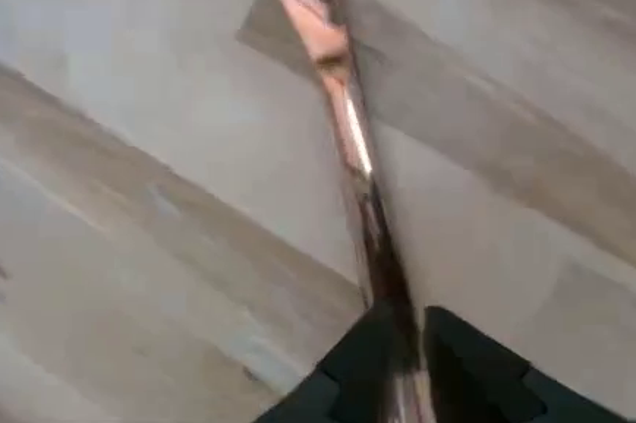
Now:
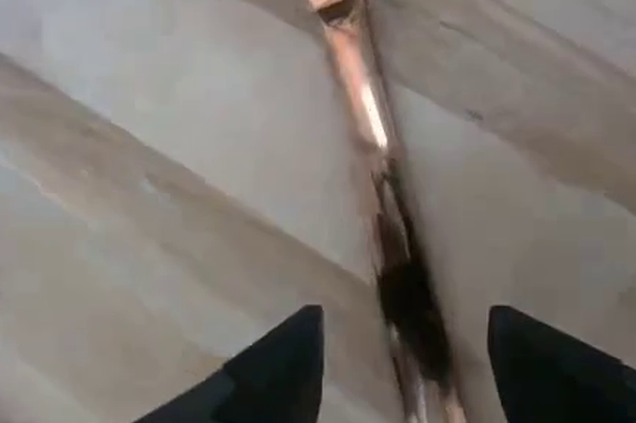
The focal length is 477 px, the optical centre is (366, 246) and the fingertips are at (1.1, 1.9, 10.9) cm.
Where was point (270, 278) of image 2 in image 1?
[267, 280]
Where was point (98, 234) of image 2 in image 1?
[111, 242]
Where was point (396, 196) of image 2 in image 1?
[377, 213]
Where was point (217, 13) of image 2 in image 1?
[226, 56]
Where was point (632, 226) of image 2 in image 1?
[555, 234]
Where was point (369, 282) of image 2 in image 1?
[355, 282]
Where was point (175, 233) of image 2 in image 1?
[183, 241]
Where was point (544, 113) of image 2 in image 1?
[489, 145]
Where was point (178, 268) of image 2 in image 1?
[183, 272]
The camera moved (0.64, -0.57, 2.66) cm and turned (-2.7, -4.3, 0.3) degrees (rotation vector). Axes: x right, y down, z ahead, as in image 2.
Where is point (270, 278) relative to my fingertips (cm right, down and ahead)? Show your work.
In image 1: (267, 280)
Lens distortion: small
Without the rotation = (267, 280) rotated by (2.7, 4.3, -0.3) degrees = (304, 258)
Parallax in x = 304 - 270 = 34 px
Pixels from centre = 304 - 366 = -62 px
Depth = (focal length · move right - pixels from centre · move ahead) / parallax = (477 · 0.64 - (-62) · 2.66) / 34 = (305.28 - (-164.92)) / 34 = 470.2 / 34 = 13.8 cm
Right of the camera = (x - centre x) · depth / focal length = (270 - 366) · 13.8 / 477 = -2.8 cm
Down from the camera = (y - centre y) · depth / focal length = (278 - 246) · 13.8 / 477 = 0.9 cm
From the fingertips = (right, down, depth) - fingertips = (-2.8, 0.9, 13.8) - (1.1, 1.9, 10.9) = (-3.9, -1.0, 2.9) cm
If I closed now, would that point be between the fingertips? no
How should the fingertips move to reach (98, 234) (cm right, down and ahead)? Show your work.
In image 1: (111, 242)
Lens distortion: small
Without the rotation = (111, 242) rotated by (2.7, 4.3, -0.3) degrees = (155, 221)
Parallax in x = 155 - 98 = 57 px
Pixels from centre = 155 - 366 = -211 px
Depth = (focal length · move right - pixels from centre · move ahead) / parallax = (477 · 0.64 - (-211) · 2.66) / 57 = (305.28 - (-561.26)) / 57 = 866.54 / 57 = 15.2 cm
Right of the camera = (x - centre x) · depth / focal length = (98 - 366) · 15.2 / 477 = -8.5 cm
Down from the camera = (y - centre y) · depth / focal length = (234 - 246) · 15.2 / 477 = -0.4 cm
From the fingertips = (right, down, depth) - fingertips = (-8.5, -0.4, 15.2) - (1.1, 1.9, 10.9) = (-9.6, -2.3, 4.3) cm
If I closed now, would that point be between the fingertips? no
